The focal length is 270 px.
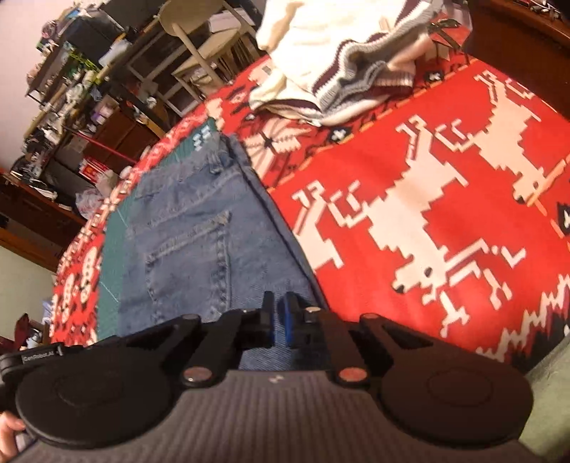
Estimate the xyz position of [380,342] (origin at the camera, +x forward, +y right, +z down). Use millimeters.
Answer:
(69, 31, 32)

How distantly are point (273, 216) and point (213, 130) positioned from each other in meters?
0.23

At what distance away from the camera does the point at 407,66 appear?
19.7 centimetres

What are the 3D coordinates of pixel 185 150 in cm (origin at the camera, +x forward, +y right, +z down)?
(39.4, -14.5, -13.2)

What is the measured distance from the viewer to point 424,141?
0.18m

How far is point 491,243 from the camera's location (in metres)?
0.13

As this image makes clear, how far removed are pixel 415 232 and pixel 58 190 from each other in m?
2.58

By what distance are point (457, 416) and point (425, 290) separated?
12.2cm

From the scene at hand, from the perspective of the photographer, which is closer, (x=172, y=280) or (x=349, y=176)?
(x=349, y=176)

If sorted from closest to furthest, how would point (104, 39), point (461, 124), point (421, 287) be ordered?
point (421, 287)
point (461, 124)
point (104, 39)

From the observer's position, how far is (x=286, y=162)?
0.26 meters

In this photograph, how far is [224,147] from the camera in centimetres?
27.6

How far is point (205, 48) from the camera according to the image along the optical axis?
1.05 meters

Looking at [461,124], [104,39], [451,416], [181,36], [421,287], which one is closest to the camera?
[451,416]

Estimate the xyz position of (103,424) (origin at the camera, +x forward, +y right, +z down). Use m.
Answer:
(0.032, -0.033, 0.036)

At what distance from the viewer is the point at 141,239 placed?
0.29m

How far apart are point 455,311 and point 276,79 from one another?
12.71 inches

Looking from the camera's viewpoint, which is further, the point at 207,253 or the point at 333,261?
the point at 207,253

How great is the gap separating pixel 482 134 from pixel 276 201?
19.4 cm

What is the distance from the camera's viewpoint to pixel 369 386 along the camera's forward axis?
0.05 m

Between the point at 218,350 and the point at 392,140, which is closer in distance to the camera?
the point at 218,350

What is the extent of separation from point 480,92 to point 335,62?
153 millimetres

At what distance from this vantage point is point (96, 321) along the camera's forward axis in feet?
1.10
